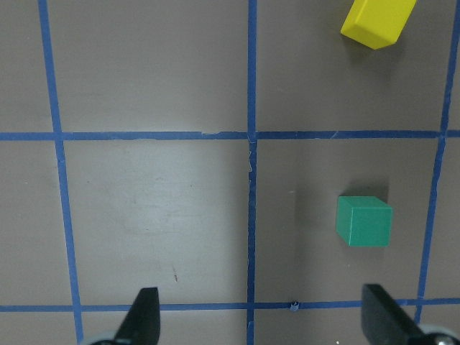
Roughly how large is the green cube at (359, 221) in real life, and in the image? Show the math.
Actual size ≈ 6.5 cm
Endpoints: (336, 221), (391, 221)
Apparent size = 391 − 336 = 55 px
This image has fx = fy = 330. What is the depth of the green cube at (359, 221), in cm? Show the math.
Depth = focal length × actual size ÷ apparent size = 330 × 6.5 ÷ 55 = 39.0 cm
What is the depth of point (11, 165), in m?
0.419
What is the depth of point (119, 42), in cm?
39.0
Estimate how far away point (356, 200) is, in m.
0.419
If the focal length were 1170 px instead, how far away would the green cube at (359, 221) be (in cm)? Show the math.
Depth = focal length × actual size ÷ apparent size = 1170 × 6.5 ÷ 55 = 138.3 cm
